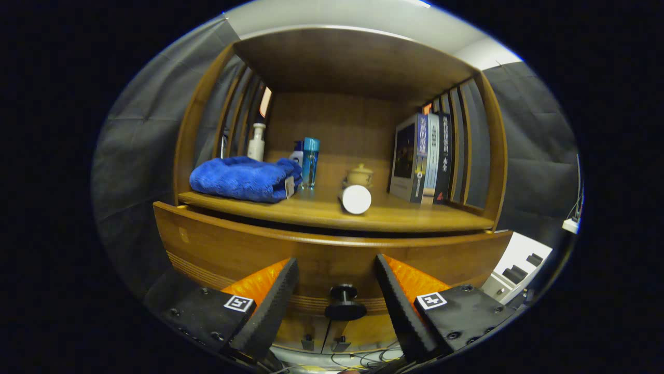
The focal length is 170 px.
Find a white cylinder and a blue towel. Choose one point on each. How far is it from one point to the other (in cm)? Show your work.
White cylinder: at (354, 195), depth ≈ 22.2 cm
Blue towel: at (243, 178), depth ≈ 20.9 cm
Offset across the image ≈ 15.4 cm
Depth offset = 22.2 - 20.9 = 1.3 cm
Straight-line distance = sqrt(offset across the image^2 + depth offset^2) = sqrt(15.4^2 + 1.3^2) = 15.5 cm
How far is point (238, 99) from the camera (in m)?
0.302
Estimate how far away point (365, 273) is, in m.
0.145
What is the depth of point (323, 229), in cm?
19.9
